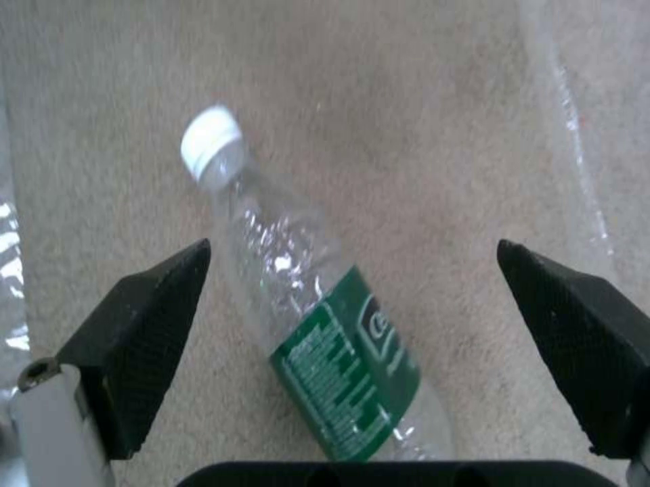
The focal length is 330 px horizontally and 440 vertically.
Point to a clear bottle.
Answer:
(317,318)

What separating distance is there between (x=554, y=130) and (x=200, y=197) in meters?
0.28

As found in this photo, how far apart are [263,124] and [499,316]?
0.632 feet

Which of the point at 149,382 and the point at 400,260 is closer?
the point at 149,382

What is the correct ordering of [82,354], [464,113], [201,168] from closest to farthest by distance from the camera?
[82,354], [201,168], [464,113]

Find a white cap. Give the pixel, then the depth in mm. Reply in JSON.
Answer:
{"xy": [211, 145], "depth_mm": 183}

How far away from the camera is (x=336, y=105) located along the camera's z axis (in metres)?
0.22

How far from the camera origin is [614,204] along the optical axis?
28.2 centimetres

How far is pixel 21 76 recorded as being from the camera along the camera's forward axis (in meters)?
0.17

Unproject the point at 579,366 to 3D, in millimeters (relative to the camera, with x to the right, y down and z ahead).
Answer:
(67, 24, 86)

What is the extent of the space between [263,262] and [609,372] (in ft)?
0.48

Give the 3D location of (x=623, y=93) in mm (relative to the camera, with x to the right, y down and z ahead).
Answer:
(280, -107, 305)

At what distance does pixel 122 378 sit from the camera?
7.4cm

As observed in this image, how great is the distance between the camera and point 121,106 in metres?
0.18

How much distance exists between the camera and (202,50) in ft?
0.66

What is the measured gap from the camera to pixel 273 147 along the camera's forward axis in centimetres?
20.7

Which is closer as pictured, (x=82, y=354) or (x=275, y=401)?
(x=82, y=354)

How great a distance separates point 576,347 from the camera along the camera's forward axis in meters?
0.09

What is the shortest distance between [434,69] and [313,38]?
0.09 metres
